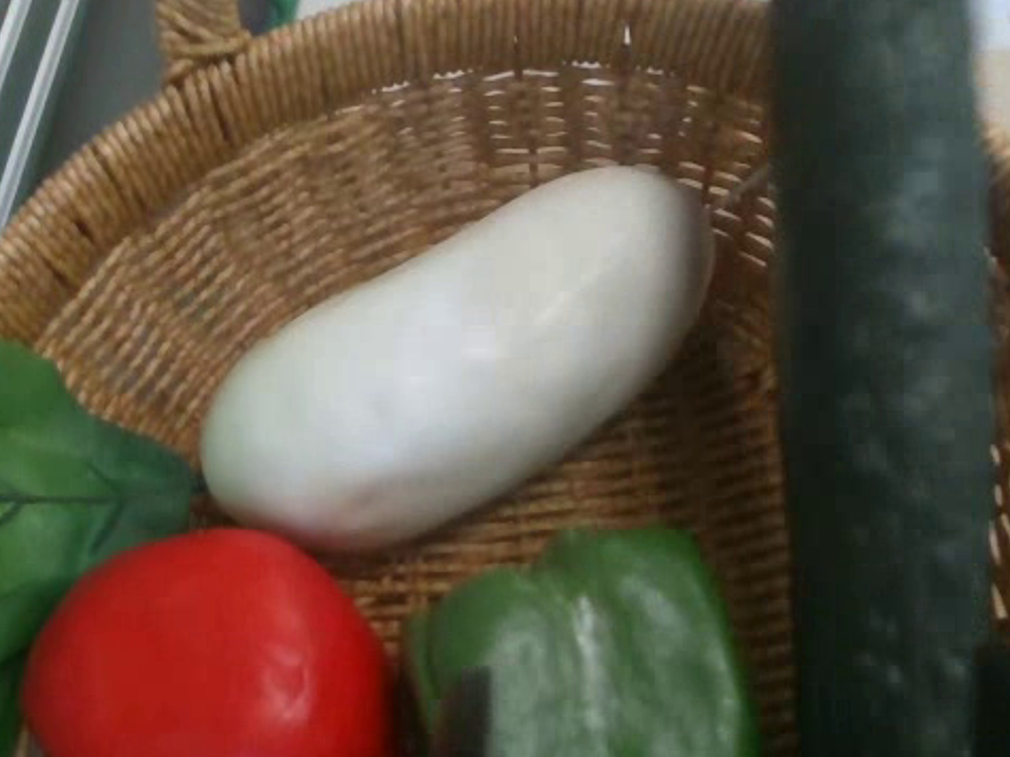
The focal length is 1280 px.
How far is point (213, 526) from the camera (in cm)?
29.9
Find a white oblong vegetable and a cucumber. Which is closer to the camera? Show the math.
White oblong vegetable: at (417, 394), depth: about 26.9 cm
Cucumber: at (881, 166), depth: about 22.3 cm
Compare the depths: 22.3 < 26.9
Closer to the camera: cucumber
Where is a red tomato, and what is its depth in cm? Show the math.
Pixel: (205, 687)
Endpoints: (36, 735), (383, 653)
Size in the image = sqrt((383 - 36)^2 + (735 - 653)^2) = 357 px
Actual size: about 7.0 cm
Distance = focal length * actual size / size in the image = 1280 * 7.0 / 357 = 25.1 cm
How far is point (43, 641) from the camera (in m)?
0.26
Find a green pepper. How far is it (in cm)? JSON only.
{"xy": [619, 717], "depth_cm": 23.0}
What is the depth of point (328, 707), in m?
0.25
